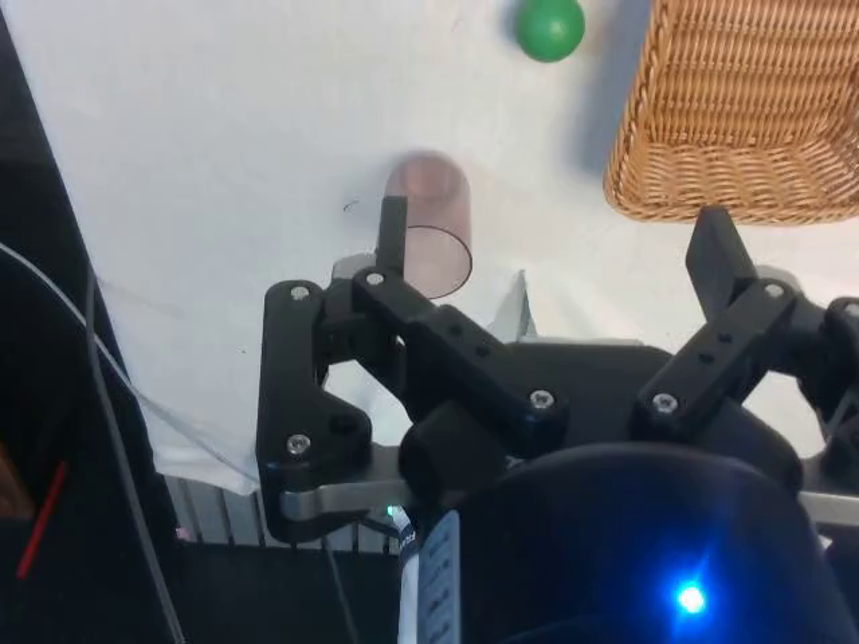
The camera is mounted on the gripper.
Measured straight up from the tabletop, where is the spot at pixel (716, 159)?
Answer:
Its height is 0.7 in.
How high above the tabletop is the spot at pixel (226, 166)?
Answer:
It's 0.0 in up.
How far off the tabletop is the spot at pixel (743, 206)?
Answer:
Its height is 2.1 in.
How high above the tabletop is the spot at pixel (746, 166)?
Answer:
It's 0.9 in up.
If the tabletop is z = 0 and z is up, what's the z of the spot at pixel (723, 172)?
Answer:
Its height is 1.1 in.
